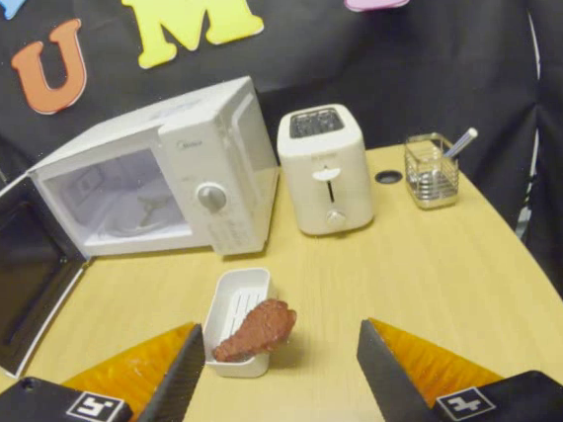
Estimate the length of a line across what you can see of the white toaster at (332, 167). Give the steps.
Physical span: about 12.2 cm
Endpoints: (285, 177), (367, 161)
Span in pixels = sqrt((367 - 285)^2 + (177 - 161)^2) = 84 px
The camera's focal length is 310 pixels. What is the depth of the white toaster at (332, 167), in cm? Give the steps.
Distance from the camera = focal length * physical span / span in pixels = 310 * 12.2 / 84 = 45.0 cm
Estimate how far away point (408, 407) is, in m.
0.078
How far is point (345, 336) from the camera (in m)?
0.332
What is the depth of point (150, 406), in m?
0.075
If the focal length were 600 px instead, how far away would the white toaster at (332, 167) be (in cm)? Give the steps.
Distance from the camera = focal length * physical span / span in pixels = 600 * 12.2 / 84 = 87.1 cm
